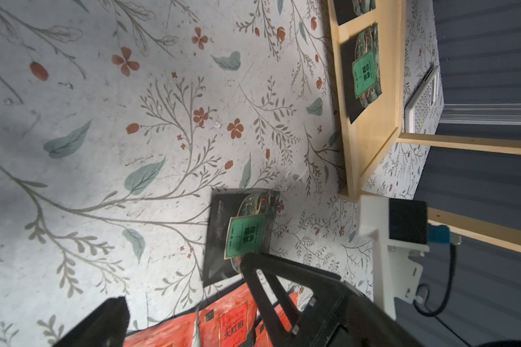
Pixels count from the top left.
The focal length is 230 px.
(1) depth of the bag near <226, 319>
(in mm) Tell me briefly.
Solution: That's 232mm.
(2) For a straight-on approach to the bag near <226, 319>, what lateral and vertical repositioning does the gripper need first in mm? Tell me briefly.
Solution: You'd go 7mm to the left and 135mm down.
